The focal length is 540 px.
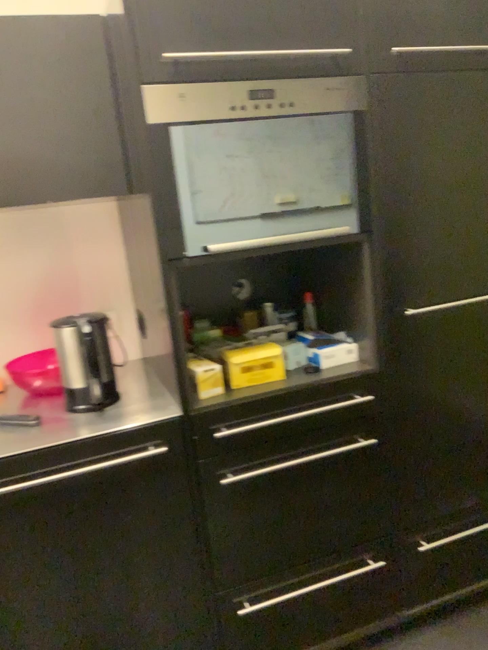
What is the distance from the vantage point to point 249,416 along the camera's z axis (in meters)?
1.39

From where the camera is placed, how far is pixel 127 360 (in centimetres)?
181

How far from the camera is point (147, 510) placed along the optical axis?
135 centimetres

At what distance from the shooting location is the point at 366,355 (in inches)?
61.5

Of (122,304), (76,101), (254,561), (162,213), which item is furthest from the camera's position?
(122,304)

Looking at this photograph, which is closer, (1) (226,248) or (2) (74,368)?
(1) (226,248)

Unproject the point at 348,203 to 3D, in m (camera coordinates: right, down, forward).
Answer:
(0.27, -0.29, 1.38)

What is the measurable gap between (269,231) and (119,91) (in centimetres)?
54

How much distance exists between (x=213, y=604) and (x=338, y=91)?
1.37 m

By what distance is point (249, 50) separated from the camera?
1.24m

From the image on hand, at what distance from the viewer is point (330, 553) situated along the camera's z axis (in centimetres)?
157

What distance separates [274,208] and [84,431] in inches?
27.9

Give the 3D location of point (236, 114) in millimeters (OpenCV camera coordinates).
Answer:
(-15, -473, 1264)

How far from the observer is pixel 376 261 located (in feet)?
4.85

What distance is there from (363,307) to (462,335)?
0.28m

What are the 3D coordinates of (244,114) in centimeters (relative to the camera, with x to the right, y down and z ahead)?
(0, -47, 127)

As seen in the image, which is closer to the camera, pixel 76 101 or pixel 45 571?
pixel 45 571

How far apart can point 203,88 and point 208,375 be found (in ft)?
2.27

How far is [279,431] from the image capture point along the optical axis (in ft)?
4.70

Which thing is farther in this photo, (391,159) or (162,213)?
(391,159)

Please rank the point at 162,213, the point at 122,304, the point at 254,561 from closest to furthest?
1. the point at 162,213
2. the point at 254,561
3. the point at 122,304

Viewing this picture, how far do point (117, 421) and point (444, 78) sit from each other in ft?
3.97

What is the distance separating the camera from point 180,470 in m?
1.36
